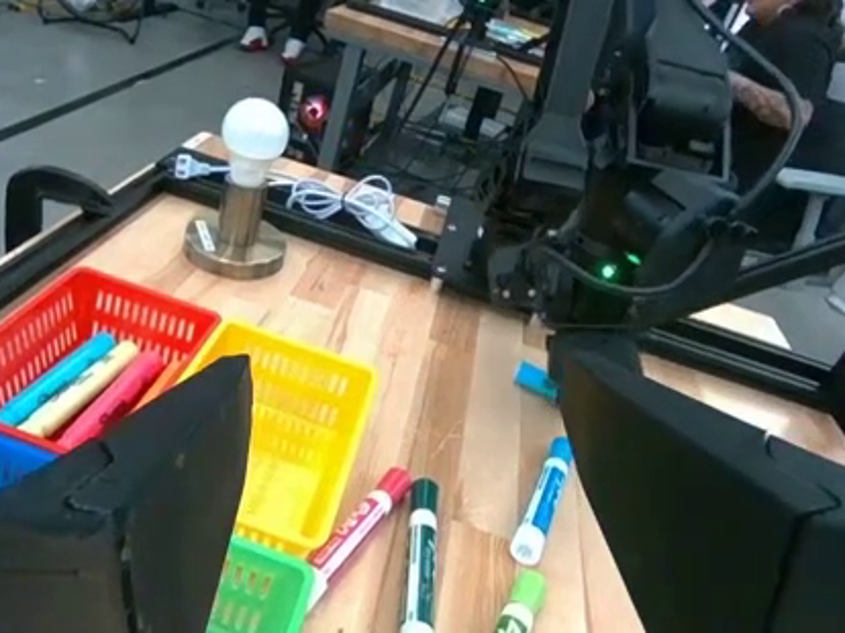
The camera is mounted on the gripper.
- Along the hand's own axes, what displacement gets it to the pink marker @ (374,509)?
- In the tool frame, the offset from the fingertips to the pink marker @ (374,509) is 0.2 cm to the right, 21.9 cm down and 23.4 cm forward.
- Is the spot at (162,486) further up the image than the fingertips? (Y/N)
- N.
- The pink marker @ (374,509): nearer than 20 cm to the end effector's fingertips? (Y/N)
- N.
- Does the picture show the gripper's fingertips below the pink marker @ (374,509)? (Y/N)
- N.
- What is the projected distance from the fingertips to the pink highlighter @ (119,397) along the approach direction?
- 27.7 cm more.
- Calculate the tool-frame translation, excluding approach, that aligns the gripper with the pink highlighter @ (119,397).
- Shift 16.3 cm to the left and 16.7 cm down.
